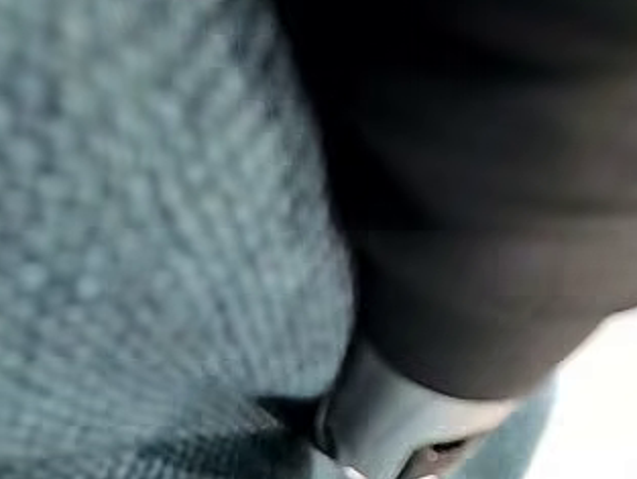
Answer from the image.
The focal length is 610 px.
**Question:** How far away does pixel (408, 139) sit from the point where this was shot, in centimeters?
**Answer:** Roughly 6.5 cm.

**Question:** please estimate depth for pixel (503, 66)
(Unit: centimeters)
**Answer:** Roughly 6.0 cm from the viewpoint.

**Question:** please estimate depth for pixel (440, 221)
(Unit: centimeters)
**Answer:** Around 6.7 cm.

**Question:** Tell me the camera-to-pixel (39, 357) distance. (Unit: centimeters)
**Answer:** Its depth is about 6.1 cm.

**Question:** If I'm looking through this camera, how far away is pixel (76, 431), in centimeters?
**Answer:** About 6.7 cm from the camera.

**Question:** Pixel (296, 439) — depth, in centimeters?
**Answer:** Around 8.5 cm.

